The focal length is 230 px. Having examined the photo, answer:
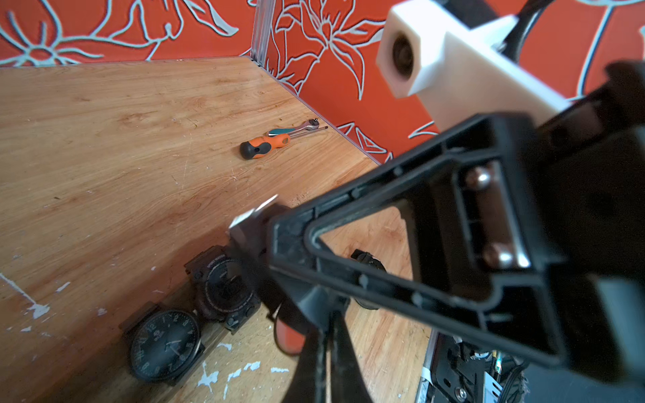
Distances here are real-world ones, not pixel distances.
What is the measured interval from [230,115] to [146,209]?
0.490 feet

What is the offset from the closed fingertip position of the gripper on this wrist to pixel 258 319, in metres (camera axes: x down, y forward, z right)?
(0.060, 0.117, -0.064)

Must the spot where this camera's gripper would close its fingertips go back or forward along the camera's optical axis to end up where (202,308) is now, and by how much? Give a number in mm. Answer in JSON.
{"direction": "forward", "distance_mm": 94}

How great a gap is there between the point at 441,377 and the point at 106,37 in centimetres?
55.5

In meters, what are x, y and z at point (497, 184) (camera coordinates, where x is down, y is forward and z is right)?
(-0.003, 0.073, 0.055)

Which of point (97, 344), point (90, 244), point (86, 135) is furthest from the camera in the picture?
point (86, 135)

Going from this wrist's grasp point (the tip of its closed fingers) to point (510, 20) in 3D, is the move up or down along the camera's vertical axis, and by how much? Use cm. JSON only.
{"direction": "up", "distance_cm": 12.3}

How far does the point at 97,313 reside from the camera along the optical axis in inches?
6.78

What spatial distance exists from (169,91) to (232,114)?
7.5 cm

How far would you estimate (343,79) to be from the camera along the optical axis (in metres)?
0.491

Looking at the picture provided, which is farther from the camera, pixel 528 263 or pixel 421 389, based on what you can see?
pixel 421 389

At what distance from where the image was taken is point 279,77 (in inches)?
19.76

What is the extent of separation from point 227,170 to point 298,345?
0.625ft

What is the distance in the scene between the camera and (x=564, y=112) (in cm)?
7.2

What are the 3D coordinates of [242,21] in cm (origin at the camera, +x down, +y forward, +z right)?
(-30.1, 41.9, -15.6)

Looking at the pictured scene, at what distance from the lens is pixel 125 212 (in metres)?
0.206

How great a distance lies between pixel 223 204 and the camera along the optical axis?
0.803 feet

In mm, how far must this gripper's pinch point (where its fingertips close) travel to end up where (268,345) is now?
147

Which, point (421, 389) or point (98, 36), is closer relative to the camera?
point (421, 389)

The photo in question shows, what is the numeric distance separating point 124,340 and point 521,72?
0.932 ft

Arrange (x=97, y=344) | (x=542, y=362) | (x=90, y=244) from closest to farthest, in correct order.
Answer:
(x=542, y=362), (x=97, y=344), (x=90, y=244)

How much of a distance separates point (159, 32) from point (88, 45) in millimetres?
85

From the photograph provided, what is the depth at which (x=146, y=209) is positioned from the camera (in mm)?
214

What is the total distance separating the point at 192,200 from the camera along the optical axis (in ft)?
0.766

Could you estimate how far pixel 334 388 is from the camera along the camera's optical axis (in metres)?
0.061

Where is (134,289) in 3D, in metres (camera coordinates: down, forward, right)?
(0.074, 0.187, -0.159)

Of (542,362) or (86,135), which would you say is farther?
(86,135)
